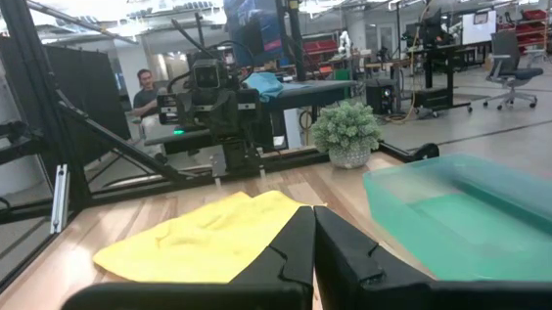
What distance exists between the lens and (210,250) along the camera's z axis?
44.4cm

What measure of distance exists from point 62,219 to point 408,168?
629mm

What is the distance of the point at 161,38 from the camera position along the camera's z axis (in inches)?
155.11

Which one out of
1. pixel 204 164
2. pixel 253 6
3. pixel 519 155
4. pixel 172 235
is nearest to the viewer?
pixel 172 235

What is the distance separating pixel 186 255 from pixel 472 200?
0.44m

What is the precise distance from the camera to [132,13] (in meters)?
3.79

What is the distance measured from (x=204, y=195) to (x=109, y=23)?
393.5 centimetres

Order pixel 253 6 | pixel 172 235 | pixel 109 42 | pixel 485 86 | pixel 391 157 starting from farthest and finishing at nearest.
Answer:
pixel 485 86, pixel 109 42, pixel 253 6, pixel 391 157, pixel 172 235

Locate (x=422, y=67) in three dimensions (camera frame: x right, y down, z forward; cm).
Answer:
(189.6, -112.6, 410.0)

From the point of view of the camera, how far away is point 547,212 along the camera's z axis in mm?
387

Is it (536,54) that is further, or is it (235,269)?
(536,54)

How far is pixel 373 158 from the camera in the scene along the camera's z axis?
72.3 cm

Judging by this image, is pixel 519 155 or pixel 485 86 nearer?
pixel 519 155

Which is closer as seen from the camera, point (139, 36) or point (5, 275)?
point (5, 275)

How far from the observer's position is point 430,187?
1.697ft

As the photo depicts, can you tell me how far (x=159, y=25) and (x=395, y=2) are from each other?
10.437 feet

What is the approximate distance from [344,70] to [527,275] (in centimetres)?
419.5

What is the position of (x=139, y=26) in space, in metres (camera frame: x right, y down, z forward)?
(-1.629, -1.528, 3.849)

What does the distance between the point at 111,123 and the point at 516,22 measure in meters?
5.50

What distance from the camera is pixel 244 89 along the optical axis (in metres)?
0.60

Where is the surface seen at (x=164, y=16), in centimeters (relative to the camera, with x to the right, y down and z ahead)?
(-132.8, -166.0, 385.7)

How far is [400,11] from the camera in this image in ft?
14.60

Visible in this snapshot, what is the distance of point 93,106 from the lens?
2529 millimetres
